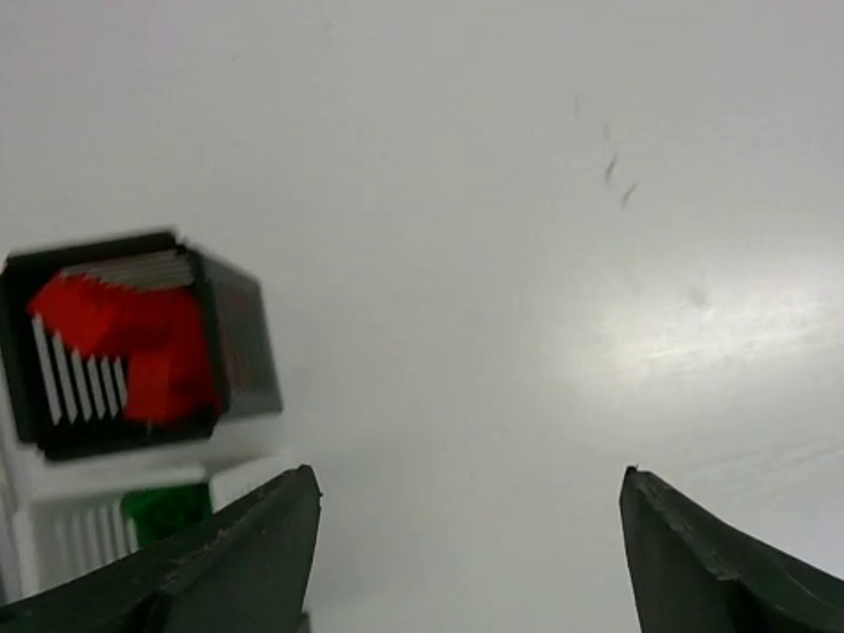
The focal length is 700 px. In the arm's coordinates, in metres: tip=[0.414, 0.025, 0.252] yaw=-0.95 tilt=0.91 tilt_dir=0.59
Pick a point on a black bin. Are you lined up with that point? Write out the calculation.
Black bin: pixel (68, 397)
Going straight down, the gripper lands at: (470, 447)
Offset right in the image ≈ -0.174 m
Offset up in the image ≈ 0.026 m
Image right, in the arm's axes = (cos(yaw), sin(yaw)) = (cos(-0.95), sin(-0.95)) = (0.582, -0.813)
Image up, in the arm's axes = (-sin(yaw), cos(yaw)) = (0.813, 0.582)
Move = offset right × image right + offset up × image up = -0.174 × (0.582, -0.813) + 0.026 × (0.813, 0.582) = (-0.080, 0.157) m
Target = tip + move = (0.414, 0.025) + (-0.080, 0.157) = (0.334, 0.182) m
Length of the move = √((-0.080)² + 0.157²) = 0.176 m
Lined up (within 0.02 m)? 0.176 ≥ 0.02, so no
